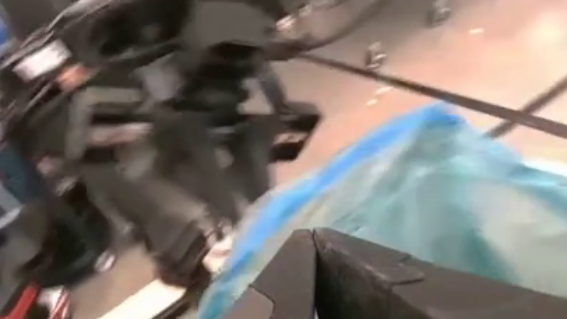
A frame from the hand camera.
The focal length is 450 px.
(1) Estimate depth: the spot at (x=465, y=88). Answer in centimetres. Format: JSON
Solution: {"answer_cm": 230}
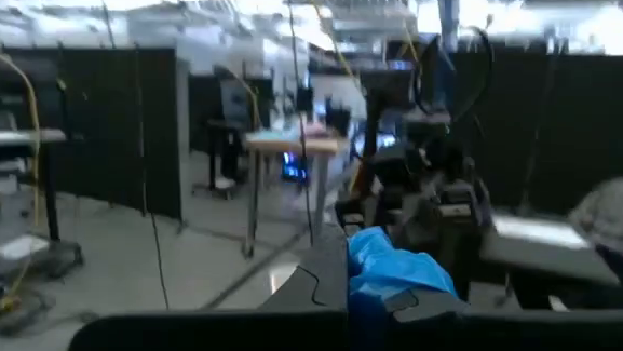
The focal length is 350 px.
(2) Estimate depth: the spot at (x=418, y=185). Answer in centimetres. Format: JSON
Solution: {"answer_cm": 44}
